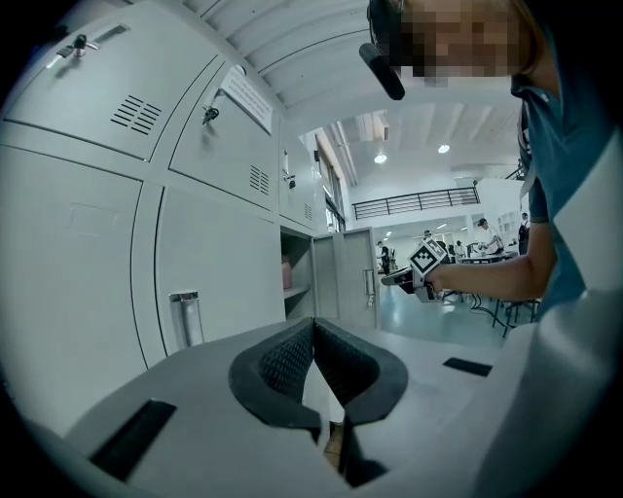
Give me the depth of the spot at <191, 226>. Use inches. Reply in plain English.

Maybe 7.6 inches.

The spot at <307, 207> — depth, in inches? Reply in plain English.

It's 25.1 inches away.

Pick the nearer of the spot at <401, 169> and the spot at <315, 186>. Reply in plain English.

I'd say the spot at <315, 186>.

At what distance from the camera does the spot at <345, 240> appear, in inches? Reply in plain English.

Maybe 23.2 inches.

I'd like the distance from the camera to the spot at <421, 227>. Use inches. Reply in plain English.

Roughly 233.4 inches from the viewpoint.

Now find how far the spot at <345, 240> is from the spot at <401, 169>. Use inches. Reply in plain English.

About 304.1 inches apart.

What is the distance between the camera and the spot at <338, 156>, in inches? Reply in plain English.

About 203.5 inches.

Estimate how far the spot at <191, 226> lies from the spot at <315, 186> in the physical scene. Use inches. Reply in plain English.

Approximately 39.2 inches.

